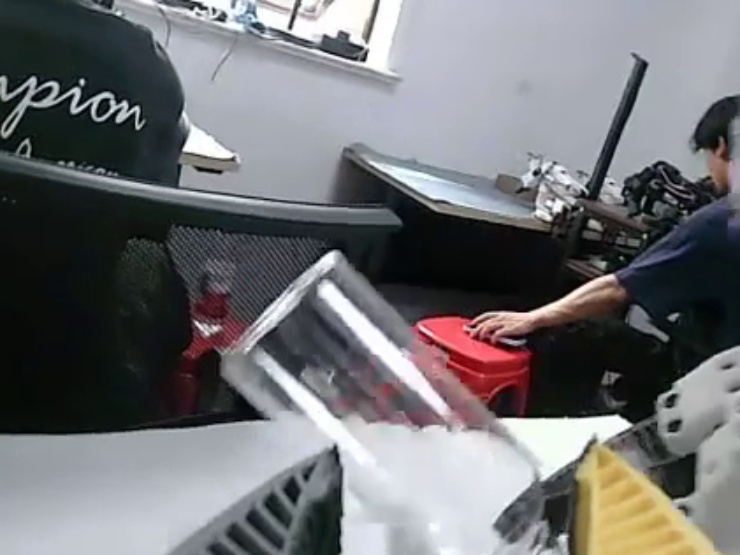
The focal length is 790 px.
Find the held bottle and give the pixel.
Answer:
[371,403]

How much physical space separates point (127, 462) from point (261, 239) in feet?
0.633

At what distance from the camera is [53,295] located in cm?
58.9

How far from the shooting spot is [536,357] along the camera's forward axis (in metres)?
1.893

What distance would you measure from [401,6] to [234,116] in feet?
2.092

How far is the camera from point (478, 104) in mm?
2750

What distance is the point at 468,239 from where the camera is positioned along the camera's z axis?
237.4 cm

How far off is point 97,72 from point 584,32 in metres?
2.291

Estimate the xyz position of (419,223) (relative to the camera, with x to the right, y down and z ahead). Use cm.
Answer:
(14.5, -15.7, 231.6)

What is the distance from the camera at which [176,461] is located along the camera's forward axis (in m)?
0.576

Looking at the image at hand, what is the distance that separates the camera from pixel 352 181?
8.745 ft

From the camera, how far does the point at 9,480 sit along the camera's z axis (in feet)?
1.674

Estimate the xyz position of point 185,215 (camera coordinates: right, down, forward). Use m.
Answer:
(-0.127, -0.043, 0.554)

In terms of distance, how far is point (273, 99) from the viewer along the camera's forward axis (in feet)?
8.151

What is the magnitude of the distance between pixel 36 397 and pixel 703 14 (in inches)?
116.49

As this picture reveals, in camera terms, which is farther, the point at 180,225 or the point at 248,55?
the point at 248,55

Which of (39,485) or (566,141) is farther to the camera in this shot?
(566,141)

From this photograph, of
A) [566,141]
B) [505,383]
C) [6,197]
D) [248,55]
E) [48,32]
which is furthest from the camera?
[566,141]
